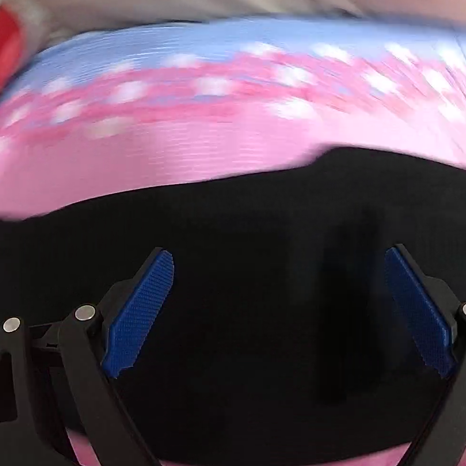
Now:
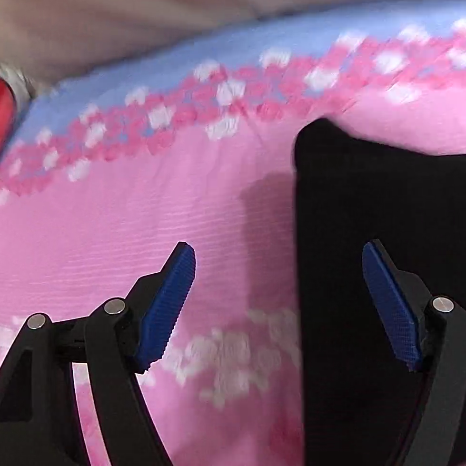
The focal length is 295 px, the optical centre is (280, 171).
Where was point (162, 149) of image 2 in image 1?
[222, 119]
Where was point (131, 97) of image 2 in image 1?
[177, 61]
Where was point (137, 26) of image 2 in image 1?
out of view
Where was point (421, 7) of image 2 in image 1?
[459, 38]
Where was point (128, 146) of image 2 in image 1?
[175, 110]
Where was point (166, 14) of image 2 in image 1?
out of view
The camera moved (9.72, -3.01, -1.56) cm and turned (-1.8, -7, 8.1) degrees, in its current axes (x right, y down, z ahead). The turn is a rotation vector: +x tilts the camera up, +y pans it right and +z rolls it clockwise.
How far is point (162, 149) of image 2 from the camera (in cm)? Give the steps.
In image 1: (222, 119)
Lens distortion: too large to triangulate
Depth ~ 30.0 cm
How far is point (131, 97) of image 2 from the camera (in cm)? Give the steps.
In image 1: (177, 61)
Lens distortion: too large to triangulate
Depth ~ 36.4 cm
